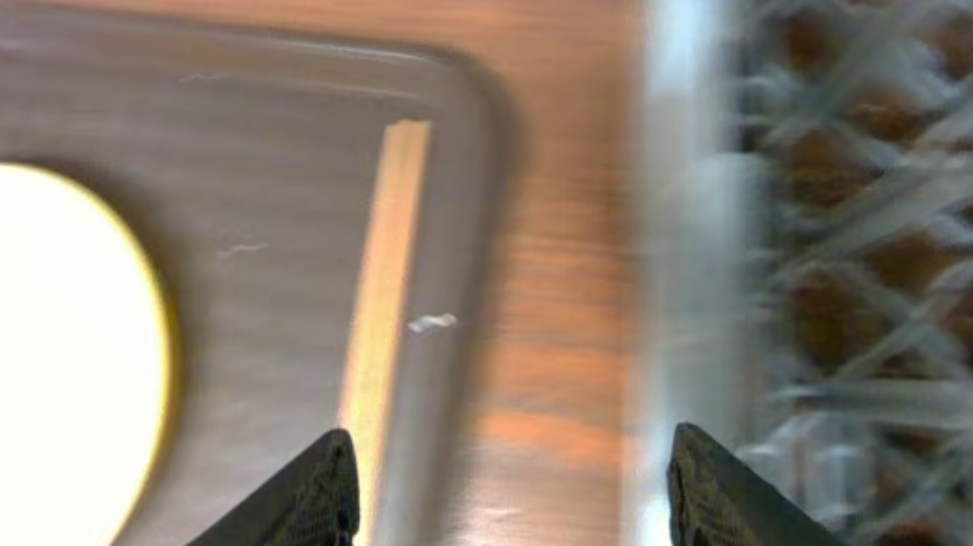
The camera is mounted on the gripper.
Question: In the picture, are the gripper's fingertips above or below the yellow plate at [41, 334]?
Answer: The gripper's fingertips appear below the yellow plate at [41, 334] in the picture.

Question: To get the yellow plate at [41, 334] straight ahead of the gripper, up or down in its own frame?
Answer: You'd move down.

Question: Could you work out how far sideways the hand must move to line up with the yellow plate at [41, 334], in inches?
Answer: That's 7.2 inches to the left.

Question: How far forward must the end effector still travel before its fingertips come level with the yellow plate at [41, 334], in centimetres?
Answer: Close to 13.0 centimetres.

